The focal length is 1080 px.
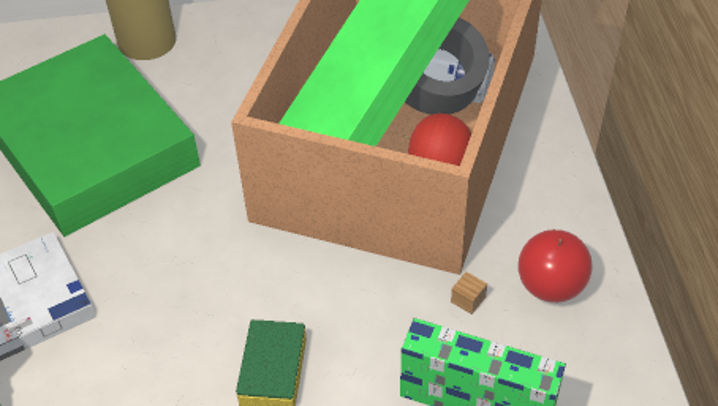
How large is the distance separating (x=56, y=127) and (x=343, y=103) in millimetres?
359

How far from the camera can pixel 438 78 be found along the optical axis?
1367mm

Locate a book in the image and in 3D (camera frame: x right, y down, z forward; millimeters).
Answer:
[15,300], at (-373, 107, 1194)

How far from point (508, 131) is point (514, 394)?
1.405 feet

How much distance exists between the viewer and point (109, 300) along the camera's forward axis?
1.22m

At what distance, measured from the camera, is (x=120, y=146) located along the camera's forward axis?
4.236 ft

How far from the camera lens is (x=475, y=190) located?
3.866 ft

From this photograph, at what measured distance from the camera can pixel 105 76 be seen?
1.37m

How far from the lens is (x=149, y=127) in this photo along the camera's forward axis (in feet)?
4.30

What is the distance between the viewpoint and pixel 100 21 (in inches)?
59.83

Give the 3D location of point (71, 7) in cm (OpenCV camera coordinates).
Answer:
(-41.3, -28.2, 159.4)

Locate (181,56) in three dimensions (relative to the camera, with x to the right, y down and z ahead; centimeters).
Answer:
(-23.8, -19.7, 147.2)

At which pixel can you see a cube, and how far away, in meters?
(468, 293), 1.181 meters

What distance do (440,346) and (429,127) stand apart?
1.008 ft

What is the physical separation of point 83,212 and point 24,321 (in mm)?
155

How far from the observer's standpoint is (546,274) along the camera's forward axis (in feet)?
3.78
